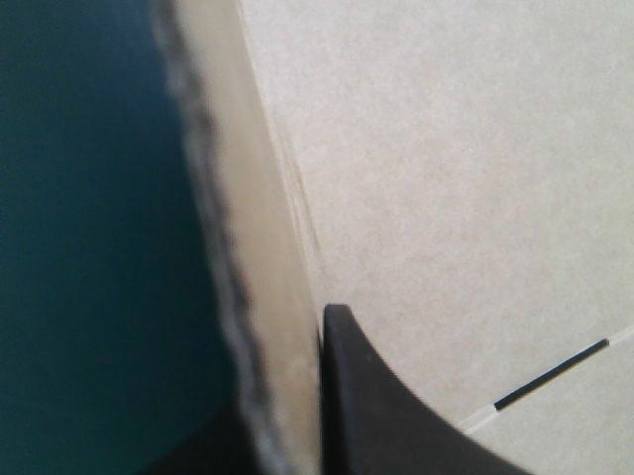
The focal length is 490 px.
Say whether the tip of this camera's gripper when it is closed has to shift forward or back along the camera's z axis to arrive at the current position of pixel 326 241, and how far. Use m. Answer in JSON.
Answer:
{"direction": "forward", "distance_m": 0.073}

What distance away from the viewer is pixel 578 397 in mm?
220

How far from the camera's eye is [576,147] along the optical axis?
0.20 m

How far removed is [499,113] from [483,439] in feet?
0.46

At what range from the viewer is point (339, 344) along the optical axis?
0.311 ft

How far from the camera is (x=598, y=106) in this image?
198 mm

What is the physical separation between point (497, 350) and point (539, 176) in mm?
76

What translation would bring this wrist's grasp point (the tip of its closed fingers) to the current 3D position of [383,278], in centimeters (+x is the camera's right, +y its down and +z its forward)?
(2.7, -0.5, 7.9)

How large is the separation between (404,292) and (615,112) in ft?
0.37

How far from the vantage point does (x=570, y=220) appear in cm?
20.5

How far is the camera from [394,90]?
18.5 centimetres

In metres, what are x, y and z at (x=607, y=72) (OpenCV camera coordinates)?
(0.116, -0.056, 0.196)

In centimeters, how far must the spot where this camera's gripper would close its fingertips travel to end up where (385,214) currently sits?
8.5

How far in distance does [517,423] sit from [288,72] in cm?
17.9

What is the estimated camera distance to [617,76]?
0.20 metres

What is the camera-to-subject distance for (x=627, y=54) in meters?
0.20

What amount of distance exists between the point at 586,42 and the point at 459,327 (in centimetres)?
12.4

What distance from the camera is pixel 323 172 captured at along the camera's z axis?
188 mm

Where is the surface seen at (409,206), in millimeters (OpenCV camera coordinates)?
(38, -3, 195)

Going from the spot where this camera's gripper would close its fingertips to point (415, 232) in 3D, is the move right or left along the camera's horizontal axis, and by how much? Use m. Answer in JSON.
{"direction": "right", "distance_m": 0.040}

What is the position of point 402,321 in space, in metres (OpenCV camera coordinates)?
(0.037, 0.045, 0.203)

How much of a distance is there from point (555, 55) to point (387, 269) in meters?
0.10
